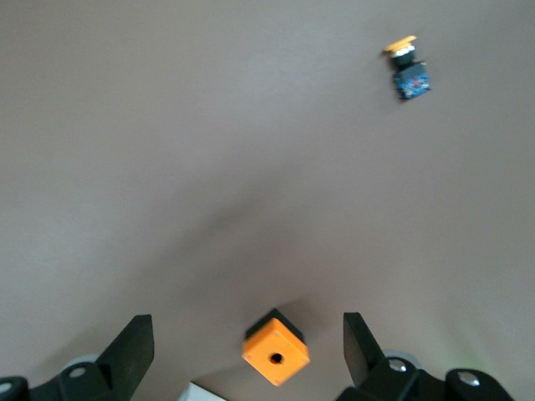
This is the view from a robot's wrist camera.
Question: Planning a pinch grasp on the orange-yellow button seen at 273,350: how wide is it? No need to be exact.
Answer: 0.09 m

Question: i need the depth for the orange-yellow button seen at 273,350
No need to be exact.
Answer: 0.50 m

